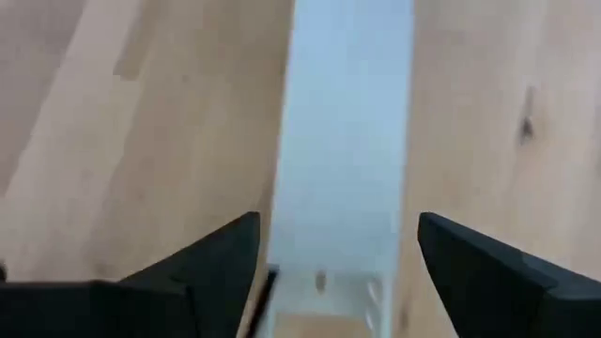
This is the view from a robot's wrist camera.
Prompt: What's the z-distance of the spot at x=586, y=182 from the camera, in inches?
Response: 6.8

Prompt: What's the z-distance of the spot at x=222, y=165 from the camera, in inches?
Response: 6.5

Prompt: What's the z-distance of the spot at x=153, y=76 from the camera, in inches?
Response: 6.5

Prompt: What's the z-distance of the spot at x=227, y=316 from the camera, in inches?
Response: 3.1

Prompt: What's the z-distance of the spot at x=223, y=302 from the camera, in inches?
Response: 3.0

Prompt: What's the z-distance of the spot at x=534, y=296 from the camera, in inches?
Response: 2.2

